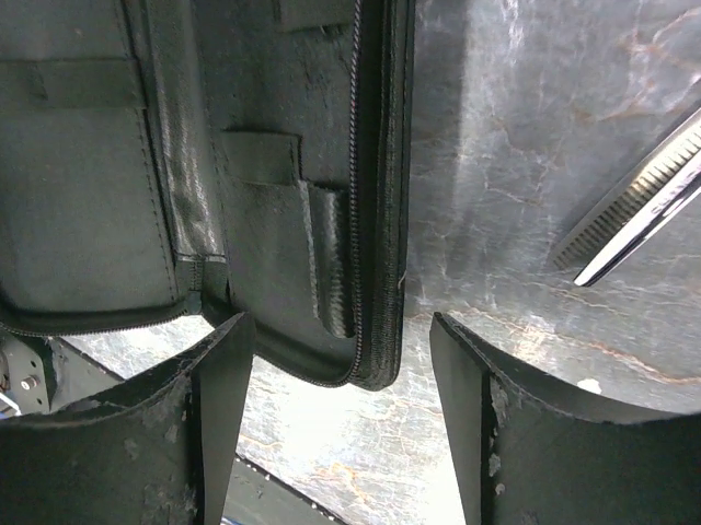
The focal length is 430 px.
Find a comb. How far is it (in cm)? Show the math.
Pixel: (663, 183)
Edges: (622, 180), (664, 225)
Apparent size = sqrt((664 - 622)**2 + (225 - 180)**2) = 62 px
Physical size ~ 1.8 cm
Depth = focal length * physical size / apparent size = 430 * 1.8 / 62 = 12.5 cm
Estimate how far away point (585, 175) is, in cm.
12.9
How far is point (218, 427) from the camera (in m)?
0.107
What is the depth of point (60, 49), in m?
0.165
